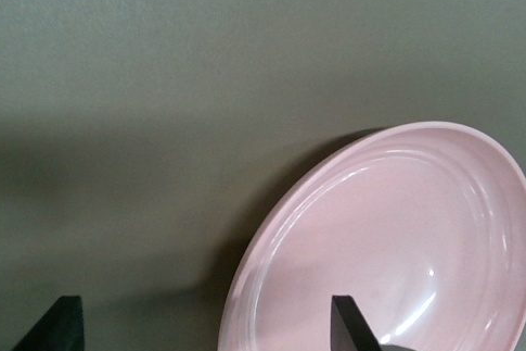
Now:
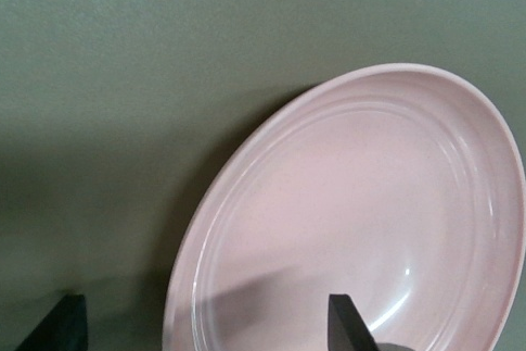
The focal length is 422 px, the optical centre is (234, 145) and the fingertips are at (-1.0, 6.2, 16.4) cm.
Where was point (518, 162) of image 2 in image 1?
out of view
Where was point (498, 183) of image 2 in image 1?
[512, 221]
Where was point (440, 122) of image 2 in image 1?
[460, 165]
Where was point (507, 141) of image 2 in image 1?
[522, 189]
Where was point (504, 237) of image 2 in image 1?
[517, 267]
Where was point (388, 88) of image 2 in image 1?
[414, 138]
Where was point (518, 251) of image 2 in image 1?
out of view
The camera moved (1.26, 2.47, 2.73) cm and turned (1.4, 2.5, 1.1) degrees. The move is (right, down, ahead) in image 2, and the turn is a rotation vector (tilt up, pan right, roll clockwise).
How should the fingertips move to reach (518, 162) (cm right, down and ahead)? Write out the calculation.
In image 1: out of view, so can't triangulate
Depth ≈ 20.5 cm
Right of the camera ≈ 14.0 cm
Down from the camera ≈ 0.8 cm
From the fingertips = (right, down, depth) - fingertips = (14.0, 0.8, 20.5) - (-1.0, 6.2, 16.4) = (15.0, -5.4, 4.1) cm
Between the fingers? no
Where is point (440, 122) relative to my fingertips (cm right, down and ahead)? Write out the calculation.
In image 1: (460, 165)
Lens distortion: small
With the camera's turn undone = (460, 165) rotated by (-1.4, -2.5, -1.1) degrees = (438, 171)
Parallax in y = 171 - 122 = 49 px
Pixels from centre = 171 - 145 = 26 px
Depth = (focal length · move down - pixels from centre · move ahead) / parallax = (422 · 2.47 - 26 · 2.73) / 49 = (1042.34 - 70.98) / 49 = 971.36 / 49 = 19.8 cm
Right of the camera = (x - centre x) · depth / focal length = (440 - 234) · 19.8 / 422 = 9.7 cm
Down from the camera = (y - centre y) · depth / focal length = (122 - 145) · 19.8 / 422 = -1.1 cm
From the fingertips = (right, down, depth) - fingertips = (9.7, -1.1, 19.8) - (-1.0, 6.2, 16.4) = (10.7, -7.3, 3.4) cm
Between the fingers? no
